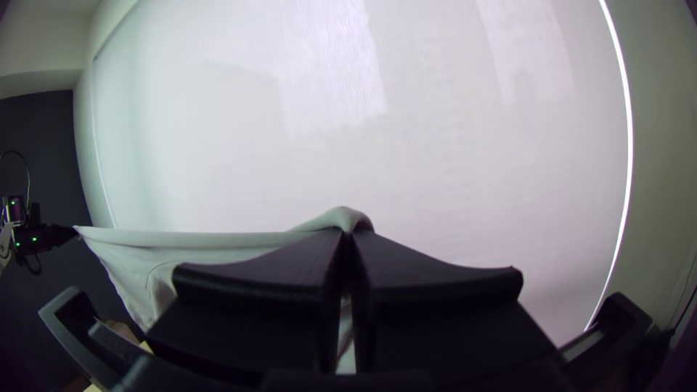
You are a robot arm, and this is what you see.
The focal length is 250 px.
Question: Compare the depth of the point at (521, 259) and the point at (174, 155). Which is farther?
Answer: The point at (174, 155).

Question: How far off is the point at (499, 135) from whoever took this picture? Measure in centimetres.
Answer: ~37.3 cm.

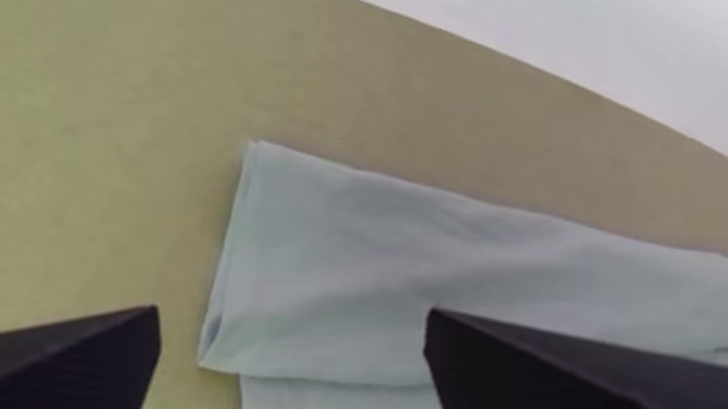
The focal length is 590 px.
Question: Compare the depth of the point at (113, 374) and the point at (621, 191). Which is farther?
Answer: The point at (621, 191).

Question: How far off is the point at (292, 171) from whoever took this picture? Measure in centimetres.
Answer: ~34.3 cm.

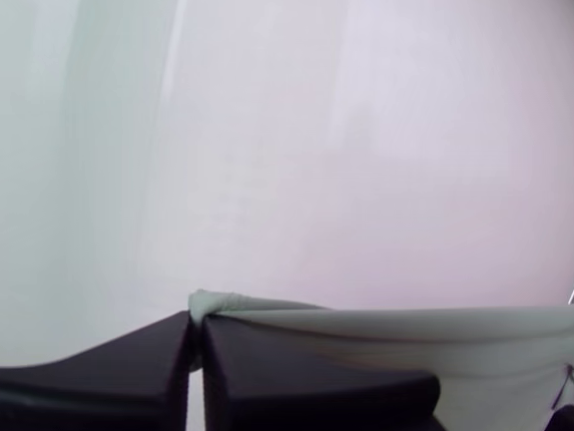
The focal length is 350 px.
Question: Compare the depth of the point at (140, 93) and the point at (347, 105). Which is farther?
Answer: The point at (347, 105).

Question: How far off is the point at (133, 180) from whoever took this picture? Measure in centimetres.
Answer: ~37.3 cm.

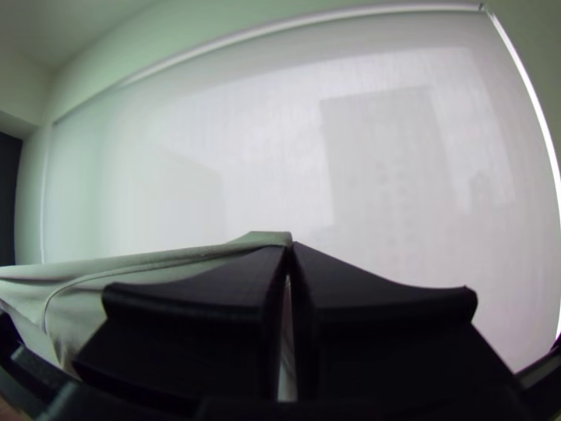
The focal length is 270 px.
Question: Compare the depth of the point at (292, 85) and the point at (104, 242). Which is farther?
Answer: The point at (104, 242).

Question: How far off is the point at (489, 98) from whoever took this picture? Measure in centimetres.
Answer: ~45.2 cm.

